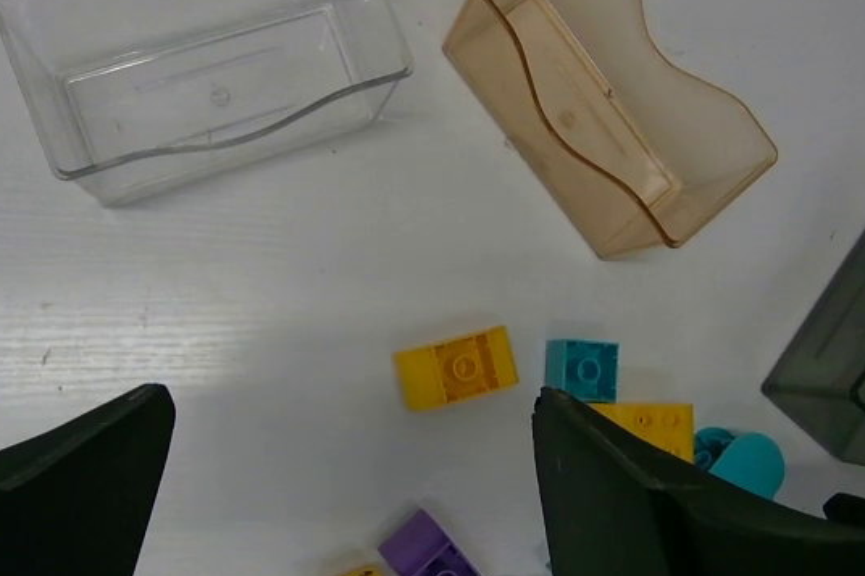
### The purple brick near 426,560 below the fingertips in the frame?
yes

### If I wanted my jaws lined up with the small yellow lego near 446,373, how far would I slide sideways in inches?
1.8 in to the right

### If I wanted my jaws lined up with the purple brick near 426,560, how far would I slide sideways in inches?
1.4 in to the right

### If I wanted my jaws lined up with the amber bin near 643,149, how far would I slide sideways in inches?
6.6 in to the right

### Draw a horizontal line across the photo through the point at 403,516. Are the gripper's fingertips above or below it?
above

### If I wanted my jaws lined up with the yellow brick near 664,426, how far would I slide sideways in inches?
6.2 in to the right

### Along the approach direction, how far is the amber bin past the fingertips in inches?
around 9.3 in

